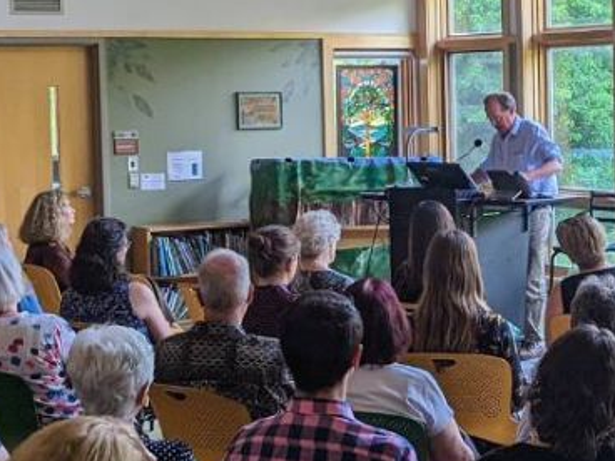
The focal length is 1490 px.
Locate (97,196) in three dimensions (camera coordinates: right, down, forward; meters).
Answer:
(-1.52, -0.25, 10.88)

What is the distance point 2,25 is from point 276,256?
5432mm

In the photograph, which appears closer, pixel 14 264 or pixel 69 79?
pixel 14 264

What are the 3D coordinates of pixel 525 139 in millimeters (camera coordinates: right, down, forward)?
(1444, -604, 9817)

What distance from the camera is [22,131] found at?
10583mm

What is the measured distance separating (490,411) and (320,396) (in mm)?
1657

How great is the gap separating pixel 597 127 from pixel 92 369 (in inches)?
299

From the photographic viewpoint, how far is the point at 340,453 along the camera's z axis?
126 inches

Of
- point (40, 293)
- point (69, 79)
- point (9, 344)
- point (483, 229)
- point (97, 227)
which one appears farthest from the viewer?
point (69, 79)

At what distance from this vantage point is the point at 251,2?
11235 millimetres

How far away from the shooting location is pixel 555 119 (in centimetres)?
1103

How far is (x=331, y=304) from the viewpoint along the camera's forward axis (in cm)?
343

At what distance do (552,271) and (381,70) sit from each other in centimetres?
281

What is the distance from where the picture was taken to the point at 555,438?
10.1 feet

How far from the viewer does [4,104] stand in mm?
10481

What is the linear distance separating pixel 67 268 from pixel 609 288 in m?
3.28

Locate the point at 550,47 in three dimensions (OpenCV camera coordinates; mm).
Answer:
(1786, -1345, 10893)

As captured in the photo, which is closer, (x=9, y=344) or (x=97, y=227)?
(x=9, y=344)

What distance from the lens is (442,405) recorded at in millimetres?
4013

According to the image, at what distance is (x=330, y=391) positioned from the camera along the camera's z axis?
3326mm

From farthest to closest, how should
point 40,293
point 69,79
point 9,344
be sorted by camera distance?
point 69,79 > point 40,293 > point 9,344

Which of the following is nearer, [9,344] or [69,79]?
[9,344]

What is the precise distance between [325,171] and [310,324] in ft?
24.5
